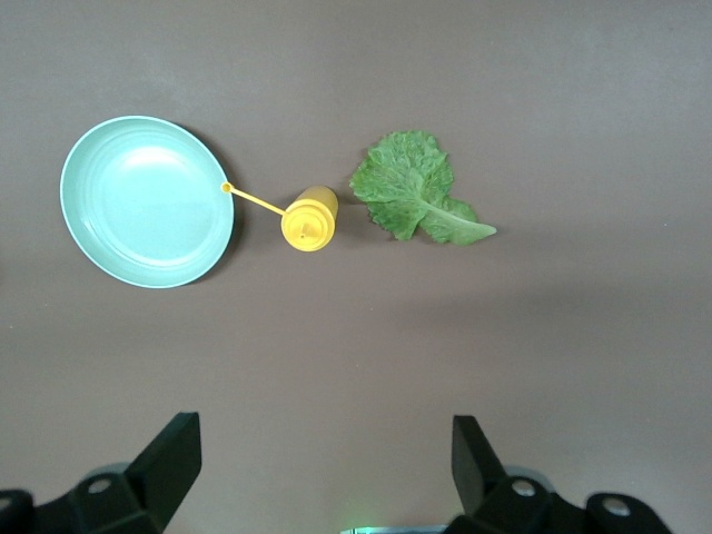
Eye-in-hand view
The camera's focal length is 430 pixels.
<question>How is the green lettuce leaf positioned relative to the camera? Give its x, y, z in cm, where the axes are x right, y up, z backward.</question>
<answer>5.2, 10.4, -49.5</answer>
